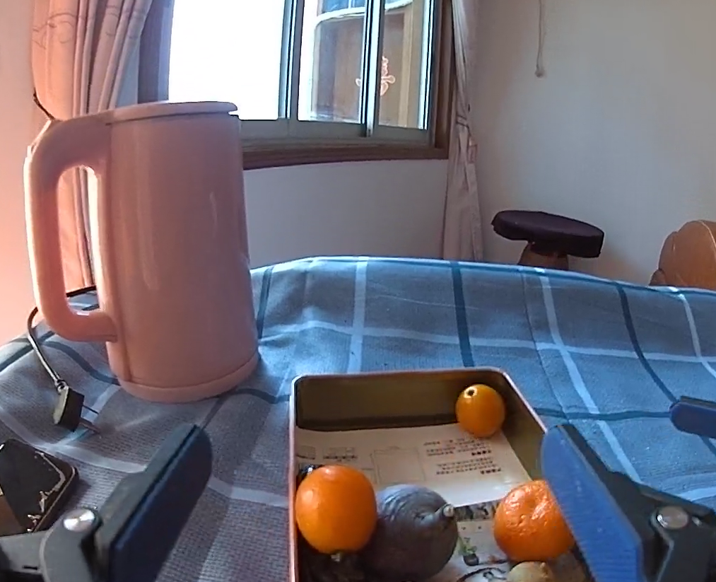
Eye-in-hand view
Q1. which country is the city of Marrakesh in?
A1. Morocco

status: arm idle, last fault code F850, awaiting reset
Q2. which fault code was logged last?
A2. F850

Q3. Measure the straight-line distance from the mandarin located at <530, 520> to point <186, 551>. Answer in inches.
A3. 7.0

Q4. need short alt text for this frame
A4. Gripper over a box of fruit

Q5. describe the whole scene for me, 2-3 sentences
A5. A gripper is reaching over a table covered with a blue plaid cloth, where an open box holds orange fruits and a dark purple-grey one. A pink pitcher-like appliance with a handle stands to the left, near a loose power plug and a dark device. Behind the table there's a window with curtains, a dark-topped stool and part of a brown seat.

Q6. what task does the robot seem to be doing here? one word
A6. Sorting

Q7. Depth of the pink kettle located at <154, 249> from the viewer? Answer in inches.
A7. 11.5

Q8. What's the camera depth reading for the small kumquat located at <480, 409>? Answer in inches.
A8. 11.1

